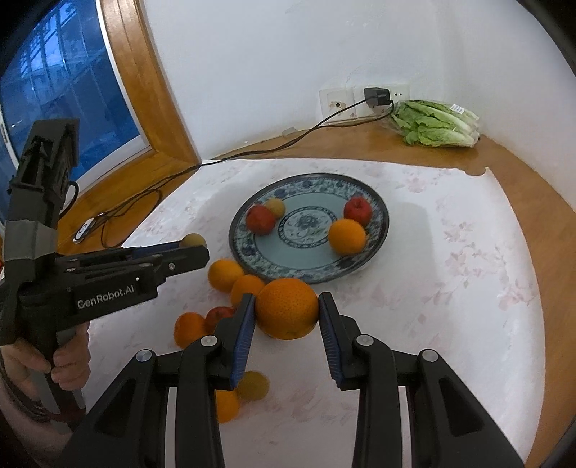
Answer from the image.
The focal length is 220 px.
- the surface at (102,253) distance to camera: 5 inches.
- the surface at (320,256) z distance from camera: 8 inches.
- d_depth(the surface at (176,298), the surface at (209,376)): 6 inches.
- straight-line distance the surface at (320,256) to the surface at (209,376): 7 inches.
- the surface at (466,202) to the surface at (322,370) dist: 10 inches.
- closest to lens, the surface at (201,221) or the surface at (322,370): The surface at (322,370).
